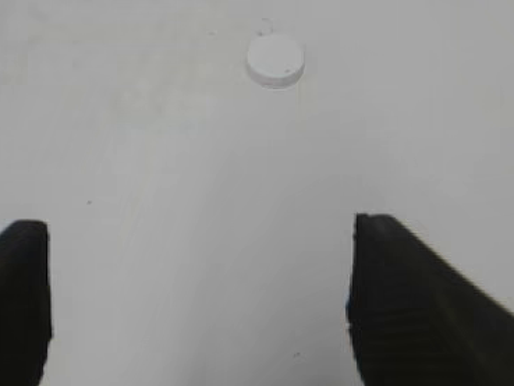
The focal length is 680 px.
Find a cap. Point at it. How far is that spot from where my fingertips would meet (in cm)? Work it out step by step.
Where the fingertips would meet: at (202, 269), depth: about 12.1 cm
Cap: at (275, 60), depth: about 46.0 cm
Ahead = object depth - fingertip depth = 46.0 - 12.1 = 33.9 cm
Right of the fingertips: about 4.6 cm
Down from the fingertips: about -7.0 cm
Straight-line distance = sqrt(ahead^2 + right^2 + down^2) = sqrt(33.9^2 + 4.6^2 + (-7.0)^2) = 34.9 cm
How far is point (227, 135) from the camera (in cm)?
42.7
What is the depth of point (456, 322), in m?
0.084
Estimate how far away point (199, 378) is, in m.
0.339
